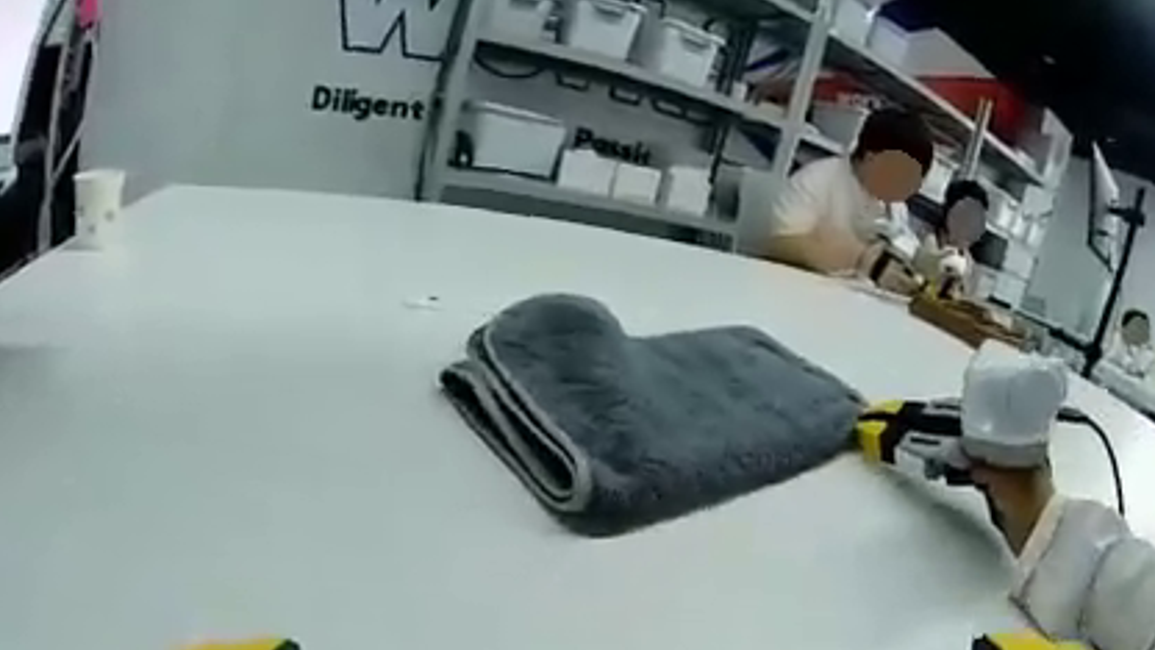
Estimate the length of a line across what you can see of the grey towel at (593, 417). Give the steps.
True size ~ 27.5 cm
Edges: (445, 391), (825, 459)
Size in pixels = sqrt((825 - 445)**2 + (459 - 391)**2) = 386 px
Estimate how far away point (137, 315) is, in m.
0.35
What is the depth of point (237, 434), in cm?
27.2
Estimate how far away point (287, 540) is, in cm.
22.0
